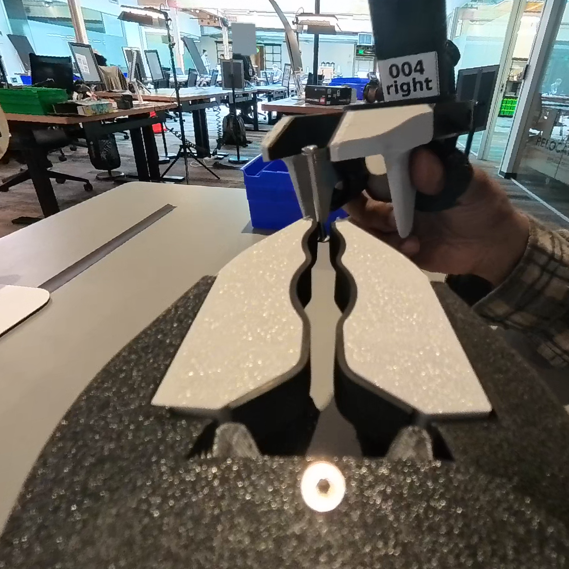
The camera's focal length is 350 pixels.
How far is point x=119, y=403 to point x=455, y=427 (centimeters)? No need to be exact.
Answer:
6 cm
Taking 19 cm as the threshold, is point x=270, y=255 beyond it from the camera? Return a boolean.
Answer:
false
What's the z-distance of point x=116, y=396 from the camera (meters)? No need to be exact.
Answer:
0.07 m
